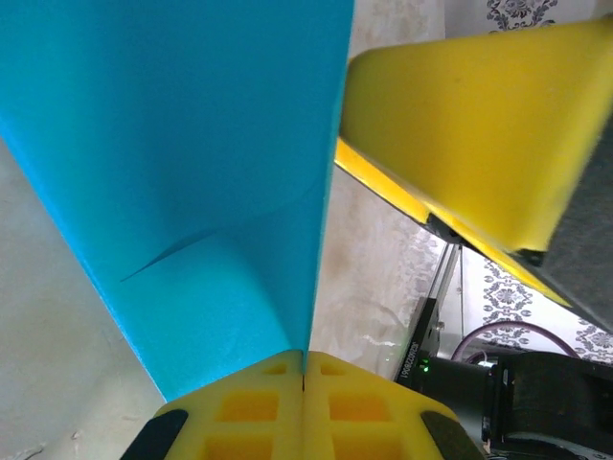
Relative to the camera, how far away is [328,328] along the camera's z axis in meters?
0.198

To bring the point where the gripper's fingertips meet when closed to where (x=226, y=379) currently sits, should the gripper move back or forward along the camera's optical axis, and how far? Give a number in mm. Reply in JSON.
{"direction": "back", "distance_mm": 18}

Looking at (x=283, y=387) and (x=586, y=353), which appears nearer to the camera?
(x=283, y=387)

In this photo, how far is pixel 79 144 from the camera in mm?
73

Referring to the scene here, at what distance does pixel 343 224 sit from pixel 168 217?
13.6 centimetres

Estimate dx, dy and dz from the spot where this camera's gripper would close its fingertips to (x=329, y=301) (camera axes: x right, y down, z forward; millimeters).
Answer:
(14, 1, 103)

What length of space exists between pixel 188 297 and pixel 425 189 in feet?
0.201

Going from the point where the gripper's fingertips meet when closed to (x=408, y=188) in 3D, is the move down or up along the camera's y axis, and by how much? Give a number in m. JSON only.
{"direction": "up", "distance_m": 0.042}

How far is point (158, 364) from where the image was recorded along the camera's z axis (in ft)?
0.326

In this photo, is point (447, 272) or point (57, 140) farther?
point (447, 272)

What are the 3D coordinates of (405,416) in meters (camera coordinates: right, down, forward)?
(0.018, 0.031, 0.063)

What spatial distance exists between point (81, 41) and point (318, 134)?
0.045m

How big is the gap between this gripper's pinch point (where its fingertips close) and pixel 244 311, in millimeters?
21

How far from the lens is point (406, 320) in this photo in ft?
1.113

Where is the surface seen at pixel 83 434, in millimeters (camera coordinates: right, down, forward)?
(-51, 47, 87)

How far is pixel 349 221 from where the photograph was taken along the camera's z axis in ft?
0.704

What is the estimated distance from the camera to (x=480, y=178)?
5.6cm

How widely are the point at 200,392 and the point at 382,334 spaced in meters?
0.230

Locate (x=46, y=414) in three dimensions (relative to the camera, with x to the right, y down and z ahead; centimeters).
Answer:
(-5.5, 3.9, 8.0)

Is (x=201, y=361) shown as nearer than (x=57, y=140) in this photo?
No

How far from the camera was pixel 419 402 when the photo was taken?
0.219 ft

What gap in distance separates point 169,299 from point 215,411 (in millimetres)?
35

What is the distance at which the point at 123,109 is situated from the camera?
72mm

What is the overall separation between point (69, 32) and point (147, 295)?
0.056 m

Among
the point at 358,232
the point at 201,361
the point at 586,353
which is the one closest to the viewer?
the point at 201,361

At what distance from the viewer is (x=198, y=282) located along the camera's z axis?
0.090 m

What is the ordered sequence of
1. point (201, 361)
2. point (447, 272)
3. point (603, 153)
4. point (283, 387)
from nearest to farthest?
point (603, 153) → point (283, 387) → point (201, 361) → point (447, 272)
